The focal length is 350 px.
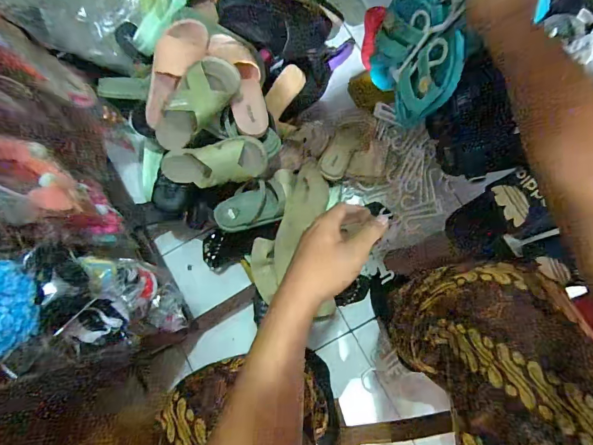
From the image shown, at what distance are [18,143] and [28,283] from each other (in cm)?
29.6

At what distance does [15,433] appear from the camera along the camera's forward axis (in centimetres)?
37.4

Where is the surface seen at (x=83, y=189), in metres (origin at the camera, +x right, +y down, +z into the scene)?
(-0.381, -0.059, 0.631)

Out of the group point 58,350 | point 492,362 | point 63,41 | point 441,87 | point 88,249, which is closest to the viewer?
point 492,362

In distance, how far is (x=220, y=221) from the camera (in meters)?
0.743

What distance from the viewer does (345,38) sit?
1007mm

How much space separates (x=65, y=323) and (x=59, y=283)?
4.7 centimetres

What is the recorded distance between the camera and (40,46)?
0.687m

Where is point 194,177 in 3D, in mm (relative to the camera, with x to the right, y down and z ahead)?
(-212, -94, 735)

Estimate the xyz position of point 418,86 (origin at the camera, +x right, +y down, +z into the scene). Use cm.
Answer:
(19.5, -21.7, 56.4)

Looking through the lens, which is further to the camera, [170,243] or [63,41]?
[170,243]

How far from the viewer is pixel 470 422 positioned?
0.352m

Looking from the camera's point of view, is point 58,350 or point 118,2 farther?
point 118,2

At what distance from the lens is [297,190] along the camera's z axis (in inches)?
29.35

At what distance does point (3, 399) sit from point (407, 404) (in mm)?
782

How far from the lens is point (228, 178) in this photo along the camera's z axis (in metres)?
0.713

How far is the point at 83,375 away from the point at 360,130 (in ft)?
2.357

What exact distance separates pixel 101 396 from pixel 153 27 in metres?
0.701

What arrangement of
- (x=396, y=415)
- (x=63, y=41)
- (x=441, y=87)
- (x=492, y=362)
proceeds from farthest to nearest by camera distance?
(x=396, y=415)
(x=63, y=41)
(x=441, y=87)
(x=492, y=362)

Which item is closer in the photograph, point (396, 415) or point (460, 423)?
point (460, 423)

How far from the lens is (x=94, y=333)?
1.483 ft

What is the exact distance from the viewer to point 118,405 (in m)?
0.504

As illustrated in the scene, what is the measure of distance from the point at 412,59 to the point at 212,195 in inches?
17.92
